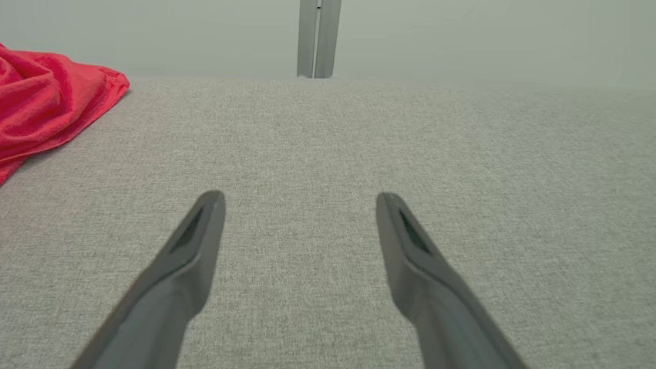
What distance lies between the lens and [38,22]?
1.999 feet

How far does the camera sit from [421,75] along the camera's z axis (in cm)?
82.4

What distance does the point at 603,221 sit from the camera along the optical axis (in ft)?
0.878

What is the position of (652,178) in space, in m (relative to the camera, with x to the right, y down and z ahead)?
(0.259, -0.005, 0.319)

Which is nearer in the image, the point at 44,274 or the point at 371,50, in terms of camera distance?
the point at 44,274

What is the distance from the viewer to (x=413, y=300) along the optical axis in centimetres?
8.0

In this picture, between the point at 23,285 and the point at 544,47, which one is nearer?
the point at 23,285

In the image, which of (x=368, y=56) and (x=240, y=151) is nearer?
(x=240, y=151)

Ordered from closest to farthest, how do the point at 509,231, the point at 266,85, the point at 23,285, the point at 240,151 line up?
the point at 23,285 < the point at 509,231 < the point at 240,151 < the point at 266,85

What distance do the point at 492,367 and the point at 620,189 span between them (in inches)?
12.12

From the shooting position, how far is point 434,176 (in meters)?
0.287

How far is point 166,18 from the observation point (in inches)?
25.81

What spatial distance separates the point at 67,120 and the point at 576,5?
0.934m

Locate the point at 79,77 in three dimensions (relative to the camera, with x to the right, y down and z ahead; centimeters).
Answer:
(-22.1, -9.6, 31.3)

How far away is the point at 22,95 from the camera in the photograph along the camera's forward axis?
0.253 m

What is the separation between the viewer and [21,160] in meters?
0.249

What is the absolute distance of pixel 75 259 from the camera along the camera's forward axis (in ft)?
0.641

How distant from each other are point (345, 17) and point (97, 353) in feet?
2.471

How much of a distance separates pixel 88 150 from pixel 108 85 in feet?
0.365

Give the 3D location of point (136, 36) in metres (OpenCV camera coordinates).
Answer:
(-0.354, -0.276, 0.662)

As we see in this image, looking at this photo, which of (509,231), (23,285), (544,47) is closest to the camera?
(23,285)

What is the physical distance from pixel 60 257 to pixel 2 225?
0.054 meters

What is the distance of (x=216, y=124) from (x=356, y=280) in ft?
0.619
